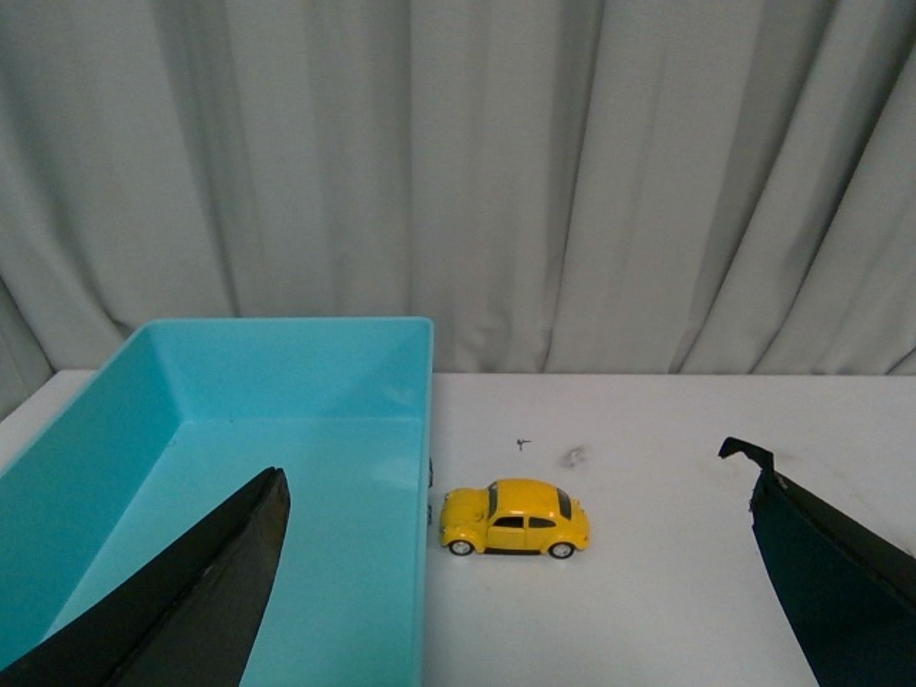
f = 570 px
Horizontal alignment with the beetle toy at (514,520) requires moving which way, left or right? To bring the tool in line with the beetle toy at (514,520), nudge it right.
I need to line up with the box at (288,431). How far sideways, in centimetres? Compared with the fingertips, the box at (288,431) sits off to the side by 15.8cm to the left.
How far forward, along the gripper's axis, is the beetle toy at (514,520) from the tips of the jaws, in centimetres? Counting only the direction the gripper points, the beetle toy at (514,520) is ahead of the jaw tips by 19.7cm.
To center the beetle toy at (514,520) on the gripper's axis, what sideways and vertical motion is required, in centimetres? In the end effector's frame, pointing the fingers straight at the beetle toy at (514,520) calls for a shift of 3.0cm to the right and 22.0cm down.
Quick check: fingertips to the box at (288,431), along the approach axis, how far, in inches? Looking down the gripper's axis, the fingertips are behind the box at (288,431) by 12.8in.
